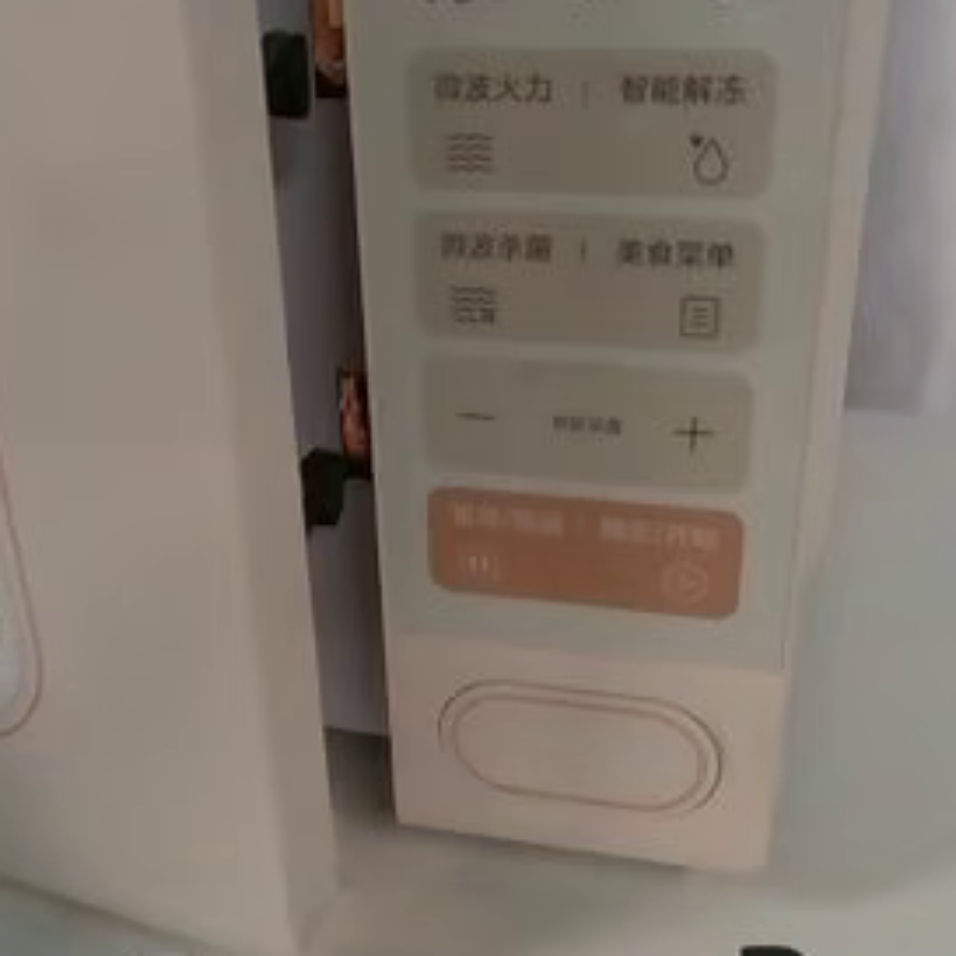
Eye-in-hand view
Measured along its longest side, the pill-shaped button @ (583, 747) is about 56 mm.
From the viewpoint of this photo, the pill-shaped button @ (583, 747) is 278 mm away.
